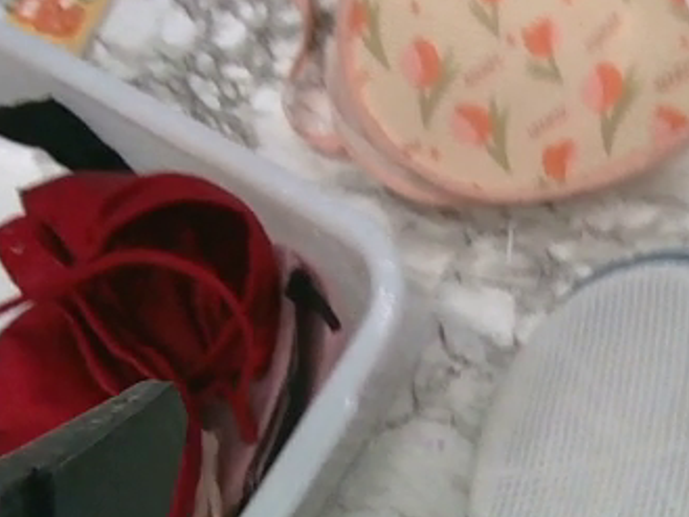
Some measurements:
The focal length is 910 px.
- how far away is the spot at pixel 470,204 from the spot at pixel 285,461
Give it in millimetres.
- 170 millimetres
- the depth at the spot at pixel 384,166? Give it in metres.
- 0.463 metres
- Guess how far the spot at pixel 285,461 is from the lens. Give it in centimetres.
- 33.7 centimetres
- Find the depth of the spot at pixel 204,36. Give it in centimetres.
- 60.0 centimetres
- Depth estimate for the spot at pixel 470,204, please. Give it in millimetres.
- 445 millimetres
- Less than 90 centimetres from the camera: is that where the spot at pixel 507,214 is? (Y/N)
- Y
